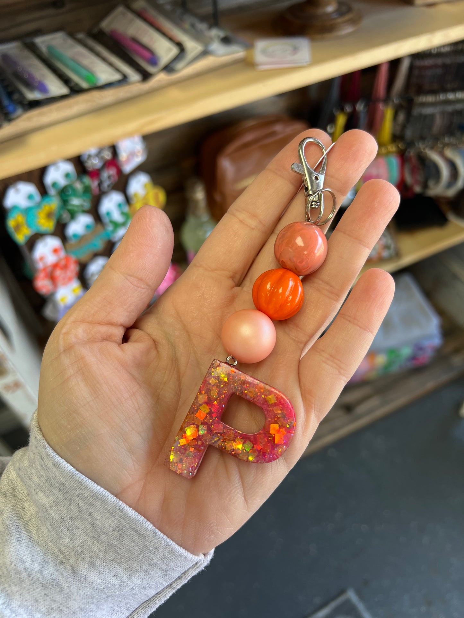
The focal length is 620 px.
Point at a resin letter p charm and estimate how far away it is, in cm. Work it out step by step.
Location: (227, 435)
Edges: (171, 447), (289, 401)
Apparent size = sqrt((289 - 171)^2 + (447 - 401)^2) = 127 px
Physical size ≈ 4.8 cm
Distance from the camera = focal length * physical size / apparent size = 620 * 4.8 / 127 = 23.4 cm
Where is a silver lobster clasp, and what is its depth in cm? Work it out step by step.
Location: (314, 183)
Edges: (306, 137), (321, 225)
Apparent size = sqrt((321 - 306)^2 + (225 - 137)^2) = 89 px
Physical size ≈ 3.7 cm
Distance from the camera = focal length * physical size / apparent size = 620 * 3.7 / 89 = 25.8 cm
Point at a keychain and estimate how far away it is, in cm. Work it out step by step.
Location: (257, 345)
Edges: (193, 476), (324, 147)
Apparent size = sqrt((324 - 193)^2 + (476 - 147)^2) = 354 px
Physical size ≈ 13.6 cm
Distance from the camera = focal length * physical size / apparent size = 620 * 13.6 / 354 = 23.8 cm
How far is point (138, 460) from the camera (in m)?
0.234
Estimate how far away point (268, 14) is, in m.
0.317
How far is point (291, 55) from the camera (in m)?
0.276
